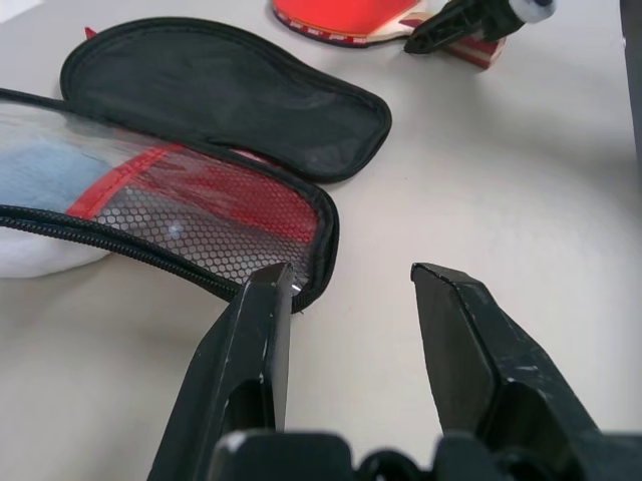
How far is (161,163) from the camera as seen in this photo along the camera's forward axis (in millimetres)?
203

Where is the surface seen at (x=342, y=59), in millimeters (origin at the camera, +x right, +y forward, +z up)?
(18, 340, 158)

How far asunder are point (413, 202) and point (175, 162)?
0.469ft

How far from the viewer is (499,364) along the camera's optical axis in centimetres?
6.3

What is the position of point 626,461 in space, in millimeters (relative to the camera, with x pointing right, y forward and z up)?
(43, 55, -31)

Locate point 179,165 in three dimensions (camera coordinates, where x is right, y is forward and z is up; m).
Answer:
(-0.075, 0.210, 0.041)

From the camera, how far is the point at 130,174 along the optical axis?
0.186 metres

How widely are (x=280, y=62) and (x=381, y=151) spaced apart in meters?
0.113

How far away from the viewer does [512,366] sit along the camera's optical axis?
6.3 centimetres

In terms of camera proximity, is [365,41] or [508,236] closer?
[508,236]

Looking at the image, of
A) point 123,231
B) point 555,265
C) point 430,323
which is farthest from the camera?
point 555,265

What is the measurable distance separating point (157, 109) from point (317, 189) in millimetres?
133

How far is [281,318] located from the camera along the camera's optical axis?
0.075 m

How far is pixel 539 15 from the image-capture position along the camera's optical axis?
0.270m

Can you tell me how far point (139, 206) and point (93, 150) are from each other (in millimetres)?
50

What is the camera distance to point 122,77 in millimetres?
286

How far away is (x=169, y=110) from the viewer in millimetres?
273

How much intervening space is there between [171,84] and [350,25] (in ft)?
0.554

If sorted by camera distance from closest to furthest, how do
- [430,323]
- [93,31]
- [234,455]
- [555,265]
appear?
[234,455] → [430,323] → [555,265] → [93,31]

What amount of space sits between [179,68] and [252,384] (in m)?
0.300

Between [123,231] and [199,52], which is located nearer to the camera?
[123,231]

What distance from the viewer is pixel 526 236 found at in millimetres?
241

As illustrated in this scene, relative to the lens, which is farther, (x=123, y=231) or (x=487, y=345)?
(x=123, y=231)
